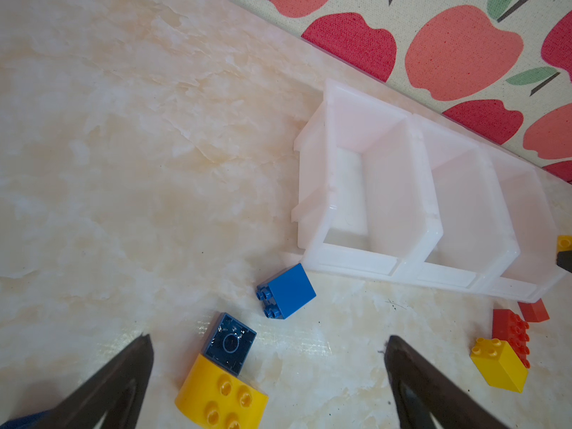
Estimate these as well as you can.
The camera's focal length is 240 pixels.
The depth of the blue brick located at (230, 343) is 19 centimeters.
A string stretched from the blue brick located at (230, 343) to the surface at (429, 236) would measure 21 centimeters.
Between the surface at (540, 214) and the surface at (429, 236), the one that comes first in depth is the surface at (429, 236).
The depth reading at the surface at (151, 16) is 28 centimeters.
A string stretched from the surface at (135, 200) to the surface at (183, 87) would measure 14 centimeters.
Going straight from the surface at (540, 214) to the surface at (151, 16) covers 58 centimeters.
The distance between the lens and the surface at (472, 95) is 50 centimeters.
